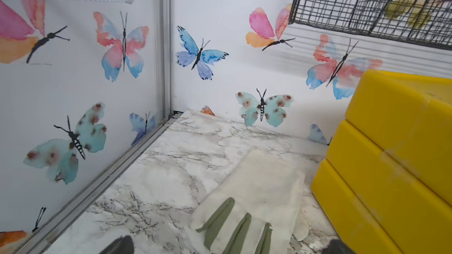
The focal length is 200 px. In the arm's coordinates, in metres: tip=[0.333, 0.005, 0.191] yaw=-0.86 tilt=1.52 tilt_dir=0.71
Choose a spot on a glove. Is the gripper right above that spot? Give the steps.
Glove: pixel (245, 216)
Where the gripper would land: below the image
Error right in the image: about 0.055 m
Error up in the image: about 0.154 m
Image right, in the arm's axes = (cos(yaw), sin(yaw)) = (cos(-0.86), sin(-0.86)) = (0.652, -0.758)
Image up, in the arm's axes = (-sin(yaw), cos(yaw)) = (0.758, 0.652)
Move = error right * image right + error up * image up = 0.055 * (0.652, -0.758) + 0.154 * (0.758, 0.652) = (0.153, 0.059) m
New position = tip + move = (0.333, 0.005) + (0.153, 0.059) = (0.486, 0.064) m
Length of the move = sqrt(0.153^2 + 0.059^2) = 0.164 m
Lined up (within 0.02 m)? 0.164 >= 0.02, so no
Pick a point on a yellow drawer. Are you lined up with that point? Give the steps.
Yellow drawer: pixel (360, 231)
Where the gripper would land: below the image
Error right in the image: about 0.200 m
Error up in the image: about 0.116 m
Image right, in the arm's axes = (cos(yaw), sin(yaw)) = (cos(-0.86), sin(-0.86)) = (0.652, -0.758)
Image up, in the arm's axes = (-sin(yaw), cos(yaw)) = (0.758, 0.652)
Move = error right * image right + error up * image up = 0.200 * (0.652, -0.758) + 0.116 * (0.758, 0.652) = (0.218, -0.076) m
New position = tip + move = (0.333, 0.005) + (0.218, -0.076) = (0.551, -0.071) m
Length of the move = sqrt(0.218^2 + (-0.076)^2) = 0.231 m
Lined up (within 0.02 m)? 0.231 >= 0.02, so no
